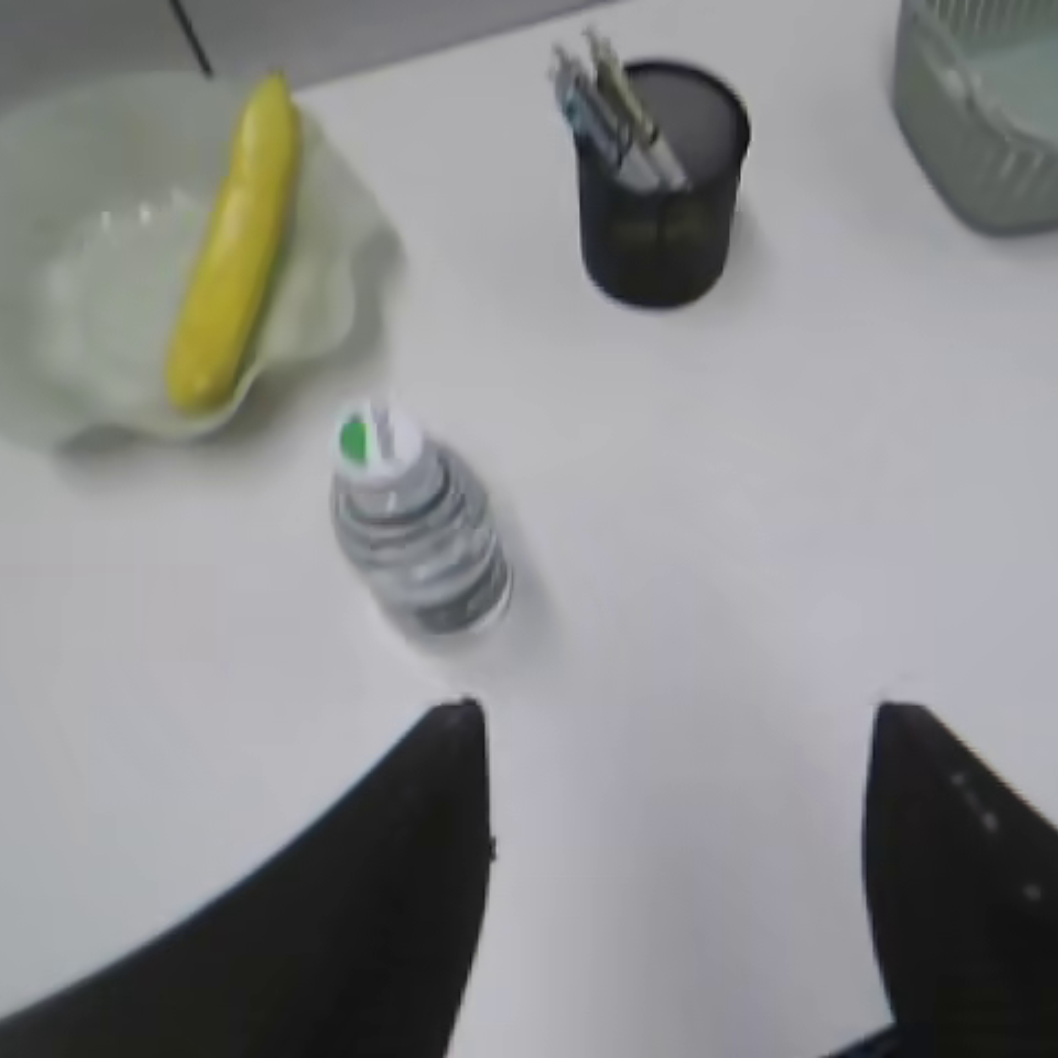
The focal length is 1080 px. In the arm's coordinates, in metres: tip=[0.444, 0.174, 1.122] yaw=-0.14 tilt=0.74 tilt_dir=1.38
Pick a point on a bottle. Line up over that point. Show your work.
Bottle: at (415, 527)
Going straight down, the gripper lands at: (620, 880)
Gap right in the picture ≈ -0.074 m
Gap up in the picture ≈ 0.109 m
Picture right, in the arm's axes = (cos(yaw), sin(yaw)) = (cos(-0.14), sin(-0.14)) = (0.990, -0.140)
Picture up, in the arm's axes = (-sin(yaw), cos(yaw)) = (0.140, 0.990)
Move = gap right × picture right + gap up × picture up = -0.074 × (0.990, -0.140) + 0.109 × (0.140, 0.990) = (-0.058, 0.118) m
Goal = tip + move = (0.444, 0.174) + (-0.058, 0.118) = (0.386, 0.292) m
Length of the move = √((-0.058)² + 0.118²) = 0.131 m
Lined up already (within 0.02 m)? 0.131 ≥ 0.02, so no
